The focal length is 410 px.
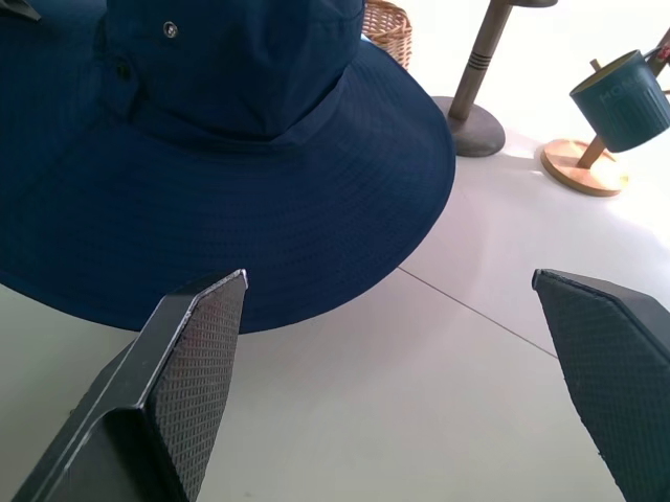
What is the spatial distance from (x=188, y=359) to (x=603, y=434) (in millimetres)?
77

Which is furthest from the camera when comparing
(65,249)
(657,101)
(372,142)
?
(657,101)

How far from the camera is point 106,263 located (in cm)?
16.1

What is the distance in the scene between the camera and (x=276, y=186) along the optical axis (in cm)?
19.3

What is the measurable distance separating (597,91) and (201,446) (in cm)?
46.2

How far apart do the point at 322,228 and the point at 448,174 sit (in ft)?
0.295

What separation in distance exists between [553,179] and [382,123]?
0.329 meters

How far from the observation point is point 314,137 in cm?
21.0

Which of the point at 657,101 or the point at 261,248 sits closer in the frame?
the point at 261,248

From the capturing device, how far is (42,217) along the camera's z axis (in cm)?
16.3

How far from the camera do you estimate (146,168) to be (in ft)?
0.584

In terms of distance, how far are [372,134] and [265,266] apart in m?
0.102

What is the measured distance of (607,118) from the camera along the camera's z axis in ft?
1.300

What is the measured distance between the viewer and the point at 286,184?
19.5 cm

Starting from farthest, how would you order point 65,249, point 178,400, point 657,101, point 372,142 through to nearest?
point 657,101 > point 372,142 > point 65,249 > point 178,400

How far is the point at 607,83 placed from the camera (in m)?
0.382

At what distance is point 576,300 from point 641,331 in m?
0.018

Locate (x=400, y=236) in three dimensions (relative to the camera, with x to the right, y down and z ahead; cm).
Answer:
(3.5, -0.7, 20.3)

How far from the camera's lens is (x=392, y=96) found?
258 millimetres

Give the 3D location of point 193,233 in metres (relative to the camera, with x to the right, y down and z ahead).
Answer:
(-0.057, -0.007, 0.173)

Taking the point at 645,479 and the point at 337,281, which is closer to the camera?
the point at 645,479

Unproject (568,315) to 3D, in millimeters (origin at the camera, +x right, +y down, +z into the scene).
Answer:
(52, 14, 88)
